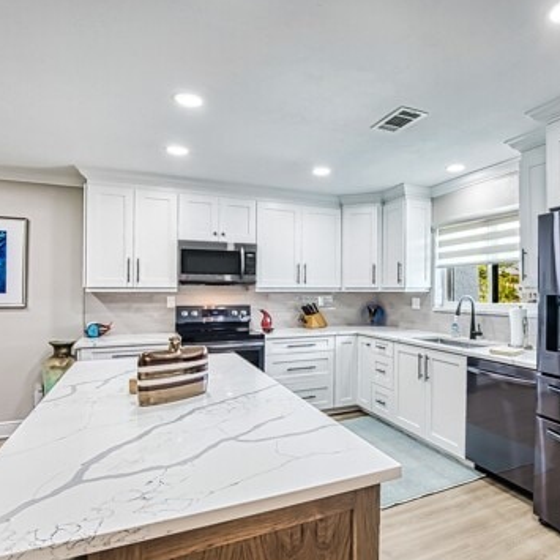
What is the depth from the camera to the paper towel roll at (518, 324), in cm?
314.8
